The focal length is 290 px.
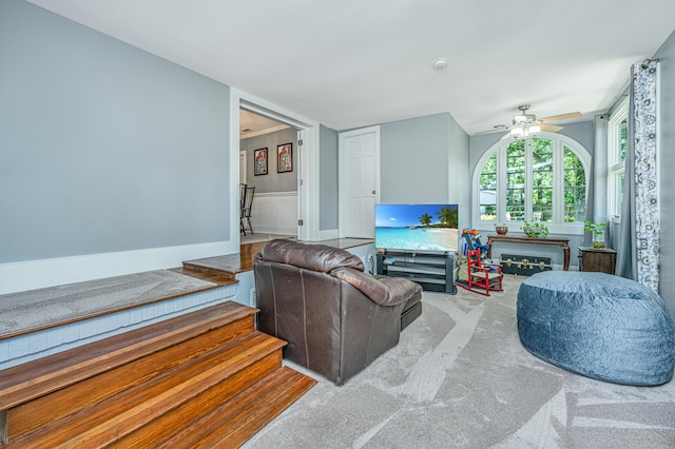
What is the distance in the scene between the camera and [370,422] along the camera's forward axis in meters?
1.50

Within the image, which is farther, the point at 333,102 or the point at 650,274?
the point at 333,102

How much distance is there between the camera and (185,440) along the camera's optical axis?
4.48 ft

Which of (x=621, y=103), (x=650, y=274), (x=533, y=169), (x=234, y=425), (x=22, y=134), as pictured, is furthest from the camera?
(x=533, y=169)

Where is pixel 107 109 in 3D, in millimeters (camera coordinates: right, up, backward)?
(-1975, 990, -2455)

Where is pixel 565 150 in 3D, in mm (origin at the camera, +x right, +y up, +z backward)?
(3945, 1285, -4949)

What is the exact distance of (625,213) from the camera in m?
3.07

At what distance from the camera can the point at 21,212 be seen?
2.07 m

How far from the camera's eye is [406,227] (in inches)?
156

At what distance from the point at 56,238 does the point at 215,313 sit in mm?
1399

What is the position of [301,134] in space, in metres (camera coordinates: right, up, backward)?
(-0.61, 1.51, -4.80)

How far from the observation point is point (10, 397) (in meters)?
1.19

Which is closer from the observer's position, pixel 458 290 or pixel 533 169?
pixel 458 290

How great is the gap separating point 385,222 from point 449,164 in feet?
4.42

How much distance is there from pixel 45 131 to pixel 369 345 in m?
2.88

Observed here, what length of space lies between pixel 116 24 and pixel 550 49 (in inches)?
146

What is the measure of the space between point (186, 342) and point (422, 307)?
2385mm

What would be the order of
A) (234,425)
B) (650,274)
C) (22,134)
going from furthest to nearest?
1. (650,274)
2. (22,134)
3. (234,425)

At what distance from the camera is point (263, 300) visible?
2207 mm

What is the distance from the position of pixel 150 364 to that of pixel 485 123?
544cm

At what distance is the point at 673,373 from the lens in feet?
6.06

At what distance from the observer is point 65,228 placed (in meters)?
2.27

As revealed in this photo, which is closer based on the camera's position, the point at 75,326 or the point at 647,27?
the point at 75,326
